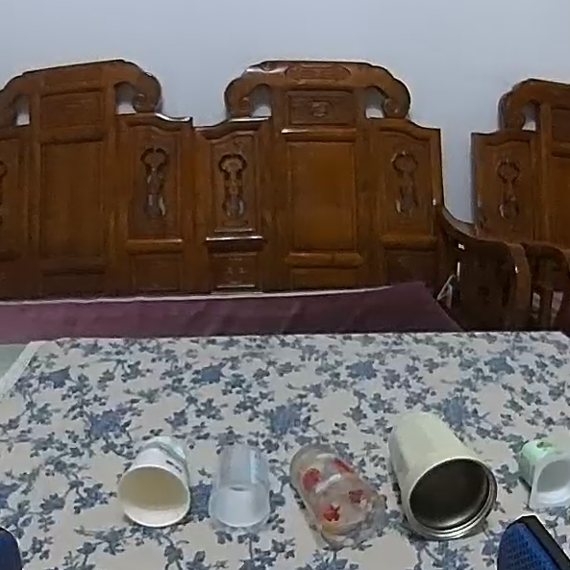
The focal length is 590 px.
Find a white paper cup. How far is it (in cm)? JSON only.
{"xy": [156, 484], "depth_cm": 55.6}
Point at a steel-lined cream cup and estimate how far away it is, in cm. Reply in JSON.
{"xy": [444, 484], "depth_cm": 54.4}
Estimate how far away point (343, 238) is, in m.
1.62
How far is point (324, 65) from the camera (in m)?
1.52
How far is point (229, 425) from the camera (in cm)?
74.6
